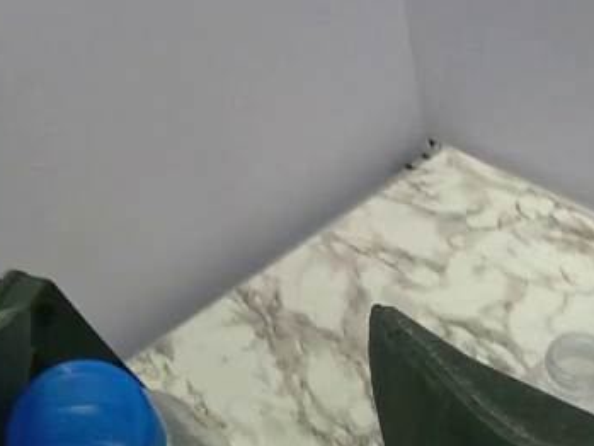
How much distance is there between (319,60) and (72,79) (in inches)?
12.13

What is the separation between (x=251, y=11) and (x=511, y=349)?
0.450 metres

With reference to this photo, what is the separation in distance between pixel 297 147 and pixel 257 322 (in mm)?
229

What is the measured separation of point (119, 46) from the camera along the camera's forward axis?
0.665 m

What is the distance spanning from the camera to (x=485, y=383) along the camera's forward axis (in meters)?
0.098

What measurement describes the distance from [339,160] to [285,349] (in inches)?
11.16

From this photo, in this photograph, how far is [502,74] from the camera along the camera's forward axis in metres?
0.802

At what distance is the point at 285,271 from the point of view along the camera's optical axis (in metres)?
0.851

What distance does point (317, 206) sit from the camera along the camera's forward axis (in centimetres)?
92.5

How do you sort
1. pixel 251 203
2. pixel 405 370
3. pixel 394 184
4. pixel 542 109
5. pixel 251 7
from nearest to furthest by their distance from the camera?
pixel 405 370 → pixel 251 7 → pixel 542 109 → pixel 251 203 → pixel 394 184

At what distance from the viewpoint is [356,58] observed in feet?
2.807

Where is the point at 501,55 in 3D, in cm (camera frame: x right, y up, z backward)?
(23.0, 19.1, -78.8)

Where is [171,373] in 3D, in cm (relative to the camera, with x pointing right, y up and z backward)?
(-14.9, -17.7, -77.3)

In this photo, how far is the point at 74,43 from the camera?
0.636m

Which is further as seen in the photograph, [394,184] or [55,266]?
[394,184]

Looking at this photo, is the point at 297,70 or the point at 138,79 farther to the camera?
the point at 297,70

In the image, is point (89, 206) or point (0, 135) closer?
point (0, 135)

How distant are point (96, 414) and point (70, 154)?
0.601 m

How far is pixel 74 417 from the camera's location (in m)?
0.124

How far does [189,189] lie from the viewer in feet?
2.589

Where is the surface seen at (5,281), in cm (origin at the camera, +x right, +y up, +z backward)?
(-9.1, -1.8, -20.0)

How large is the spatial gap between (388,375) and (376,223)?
0.749 meters

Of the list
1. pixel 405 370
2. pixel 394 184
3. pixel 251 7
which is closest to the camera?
pixel 405 370
